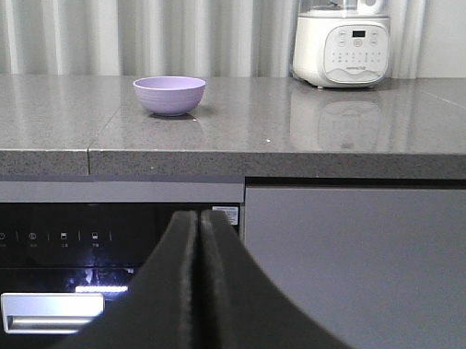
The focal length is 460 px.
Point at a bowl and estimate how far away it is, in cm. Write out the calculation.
Location: (170, 96)
Edges: (137, 96), (202, 96)
Apparent size = 202 - 137 = 65 px
Real size ≈ 11.3 cm
Depth = focal length · real size / apparent size = 460 · 11.3 / 65 = 80.0 cm
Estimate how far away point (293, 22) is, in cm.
122.1
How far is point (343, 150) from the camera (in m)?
0.652
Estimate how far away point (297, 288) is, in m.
0.720
